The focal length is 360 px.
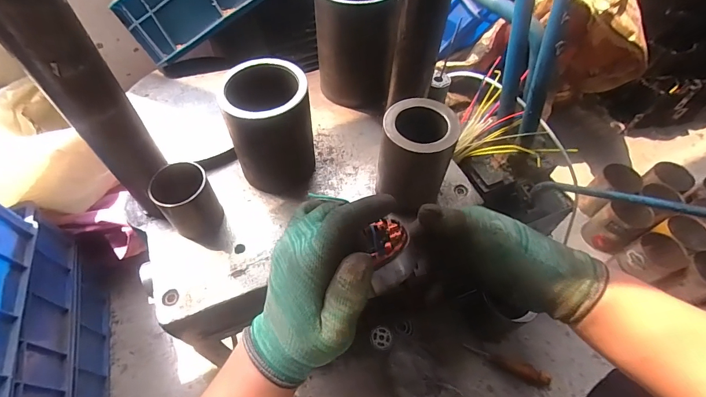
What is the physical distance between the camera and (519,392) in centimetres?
80.4

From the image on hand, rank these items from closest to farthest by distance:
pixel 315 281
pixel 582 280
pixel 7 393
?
pixel 315 281
pixel 582 280
pixel 7 393

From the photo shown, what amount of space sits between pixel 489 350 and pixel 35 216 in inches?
39.62

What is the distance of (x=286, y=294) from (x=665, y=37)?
4.653 ft

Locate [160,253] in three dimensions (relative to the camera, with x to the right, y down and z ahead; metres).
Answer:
(-0.262, 0.075, 0.469)

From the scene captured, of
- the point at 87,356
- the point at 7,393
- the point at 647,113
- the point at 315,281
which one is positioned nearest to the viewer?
the point at 315,281

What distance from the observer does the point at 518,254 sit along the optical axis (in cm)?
28.8

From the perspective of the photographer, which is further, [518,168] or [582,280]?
[518,168]

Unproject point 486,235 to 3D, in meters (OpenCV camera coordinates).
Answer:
(0.104, 0.029, 0.293)

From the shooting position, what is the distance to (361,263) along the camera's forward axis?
9.58 inches

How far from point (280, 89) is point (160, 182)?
188mm

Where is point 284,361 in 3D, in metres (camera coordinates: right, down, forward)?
(-0.053, 0.124, 0.271)

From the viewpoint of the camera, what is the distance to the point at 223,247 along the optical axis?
481 millimetres

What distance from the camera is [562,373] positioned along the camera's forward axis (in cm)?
82.4

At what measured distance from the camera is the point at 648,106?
1.181 metres

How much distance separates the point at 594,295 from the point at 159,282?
0.463m

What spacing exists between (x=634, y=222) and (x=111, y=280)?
127.5 centimetres

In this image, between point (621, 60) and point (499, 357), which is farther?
point (621, 60)

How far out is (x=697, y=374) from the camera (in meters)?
0.274

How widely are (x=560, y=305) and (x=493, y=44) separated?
0.577 m

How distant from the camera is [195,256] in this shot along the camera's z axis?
1.547 ft

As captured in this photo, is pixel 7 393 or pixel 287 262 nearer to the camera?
pixel 287 262

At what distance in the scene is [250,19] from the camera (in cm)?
71.4
